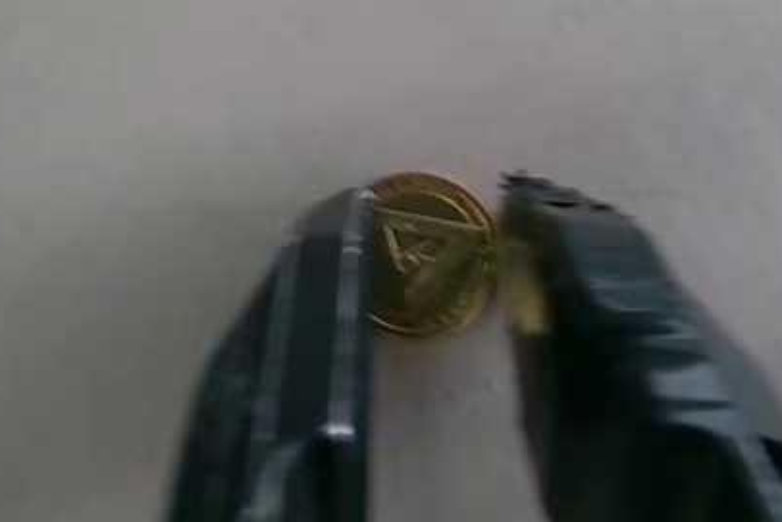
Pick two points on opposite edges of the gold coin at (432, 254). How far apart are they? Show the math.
True size ≈ 2.3 cm
Edge pixels: (432, 174), (432, 338)
Apparent size = 338 - 174 = 164 px
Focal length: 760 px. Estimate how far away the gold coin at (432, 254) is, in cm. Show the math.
Distance = focal length * true size / apparent size = 760 * 2.3 / 164 = 10.7 cm
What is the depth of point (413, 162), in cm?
11.2
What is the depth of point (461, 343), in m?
0.102
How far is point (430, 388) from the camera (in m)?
0.099
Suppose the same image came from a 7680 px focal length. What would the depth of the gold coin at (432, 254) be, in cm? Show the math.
Distance = focal length * true size / apparent size = 7680 * 2.3 / 164 = 107.7 cm
